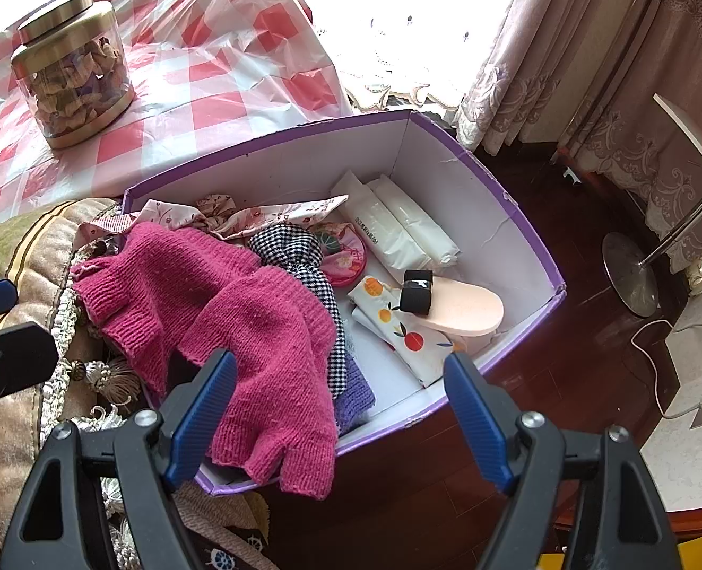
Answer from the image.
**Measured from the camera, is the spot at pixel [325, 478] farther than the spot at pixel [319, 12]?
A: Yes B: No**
B

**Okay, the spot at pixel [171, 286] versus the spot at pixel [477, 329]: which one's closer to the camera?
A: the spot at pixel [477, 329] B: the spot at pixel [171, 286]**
B

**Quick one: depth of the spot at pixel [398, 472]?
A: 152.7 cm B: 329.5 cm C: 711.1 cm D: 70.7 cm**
D

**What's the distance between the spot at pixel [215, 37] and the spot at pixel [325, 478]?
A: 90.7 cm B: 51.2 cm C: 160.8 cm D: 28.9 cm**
B

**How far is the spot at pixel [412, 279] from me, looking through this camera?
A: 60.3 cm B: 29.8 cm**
B

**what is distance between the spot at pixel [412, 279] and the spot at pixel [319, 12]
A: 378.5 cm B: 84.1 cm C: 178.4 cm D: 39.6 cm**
B

